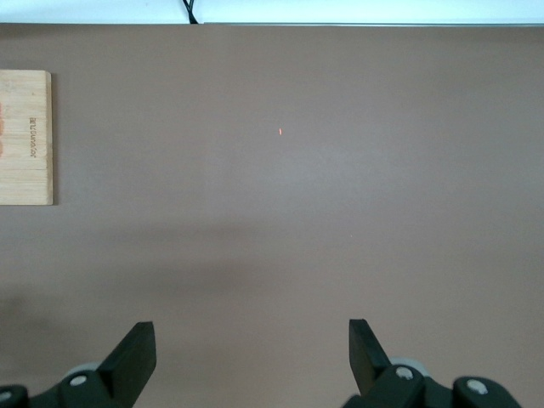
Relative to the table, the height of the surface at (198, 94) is 0.0 centimetres.
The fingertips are 44.0 centimetres off the table.
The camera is 60.2 centimetres above the table.
